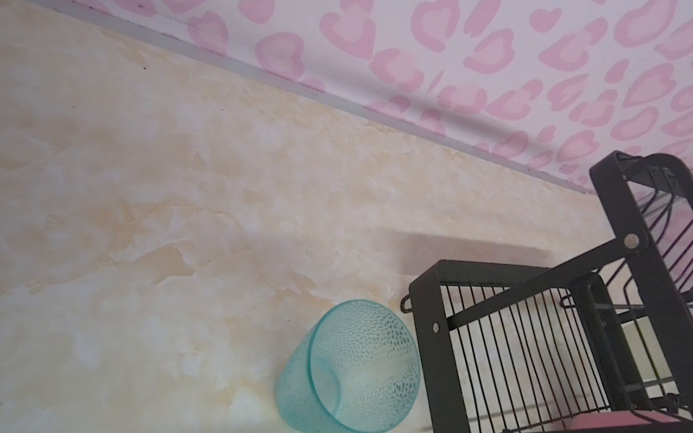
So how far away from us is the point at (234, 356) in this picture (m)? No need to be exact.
0.33
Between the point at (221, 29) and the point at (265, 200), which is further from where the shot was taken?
point at (221, 29)
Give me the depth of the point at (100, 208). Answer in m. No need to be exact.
0.34
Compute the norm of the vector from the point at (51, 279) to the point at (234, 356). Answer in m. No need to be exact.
0.13
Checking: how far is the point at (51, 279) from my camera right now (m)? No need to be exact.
0.31
